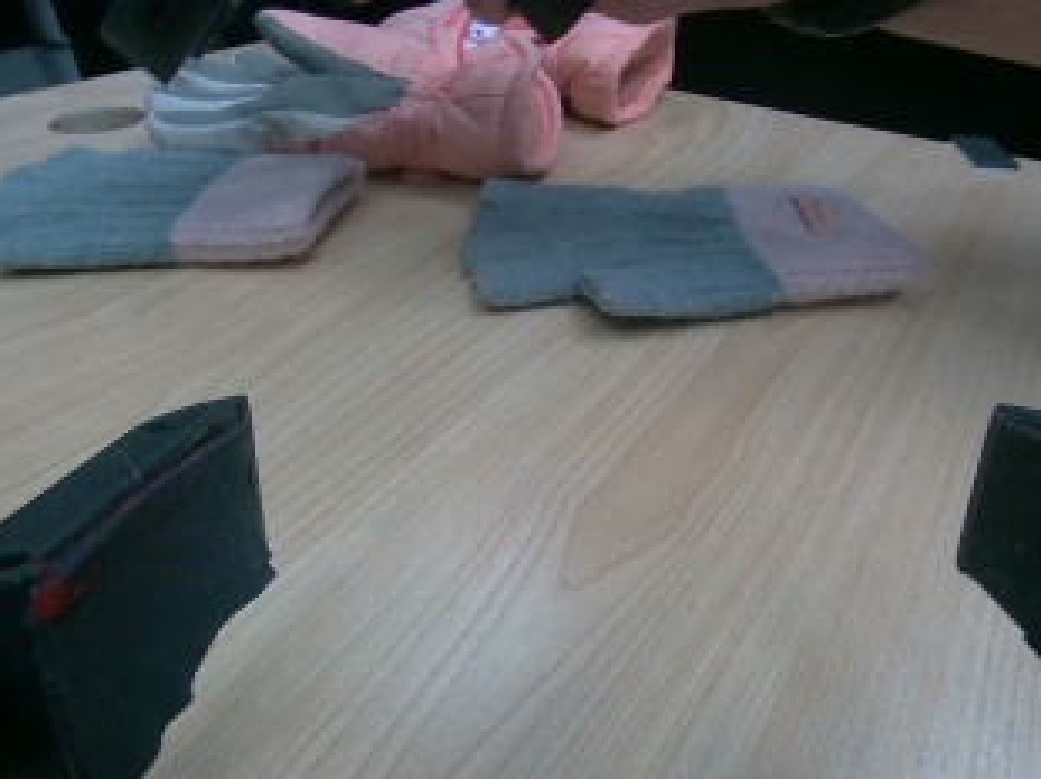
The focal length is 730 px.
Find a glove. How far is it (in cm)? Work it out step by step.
Location: (700, 253)
Opposite edges: (465, 248), (915, 254)
Size in pixels = sqrt((915 - 465)**2 + (254 - 248)**2) = 450 px
True size ~ 16.5 cm
Depth = focal length * true size / size in pixels = 730 * 16.5 / 450 = 26.8 cm
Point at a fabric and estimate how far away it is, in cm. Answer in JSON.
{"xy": [92, 209], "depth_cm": 28.7}
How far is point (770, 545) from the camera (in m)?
0.169
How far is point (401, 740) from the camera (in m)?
0.131
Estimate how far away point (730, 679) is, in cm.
14.1
